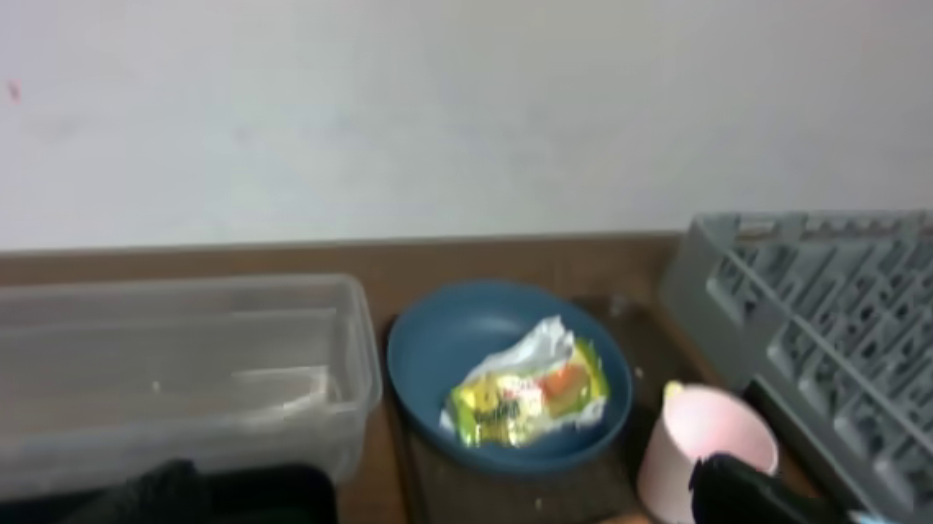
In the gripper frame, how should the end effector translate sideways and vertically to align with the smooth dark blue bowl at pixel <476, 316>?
29 millimetres to the right, then 172 millimetres down
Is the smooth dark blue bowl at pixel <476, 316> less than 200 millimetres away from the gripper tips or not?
no
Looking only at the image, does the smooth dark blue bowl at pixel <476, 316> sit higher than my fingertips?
yes
